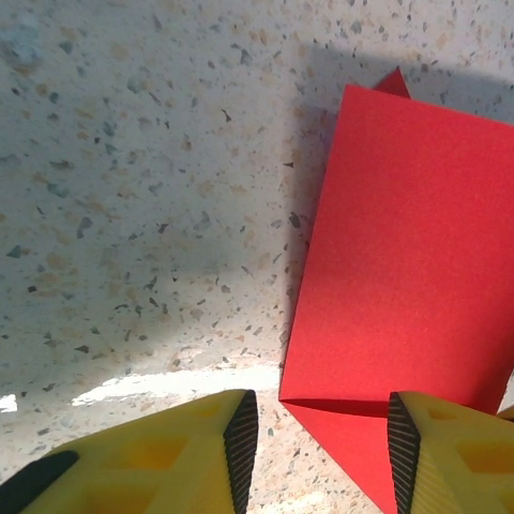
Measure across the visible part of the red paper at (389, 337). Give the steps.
True span ≈ 12.7 cm
Opposite edges: (340, 464), (475, 117)
Apparent span = √((475 - 340)² + (464 - 117)²) = 372 px
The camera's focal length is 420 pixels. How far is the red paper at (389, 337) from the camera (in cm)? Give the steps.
Distance = focal length × true span / apparent span = 420 × 12.7 / 372 = 14.3 cm
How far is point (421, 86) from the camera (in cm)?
13.6
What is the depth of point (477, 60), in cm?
14.7
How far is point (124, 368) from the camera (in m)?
0.105
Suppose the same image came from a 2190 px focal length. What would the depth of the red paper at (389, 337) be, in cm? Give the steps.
Distance = focal length × true span / apparent span = 2190 × 12.7 / 372 = 74.8 cm
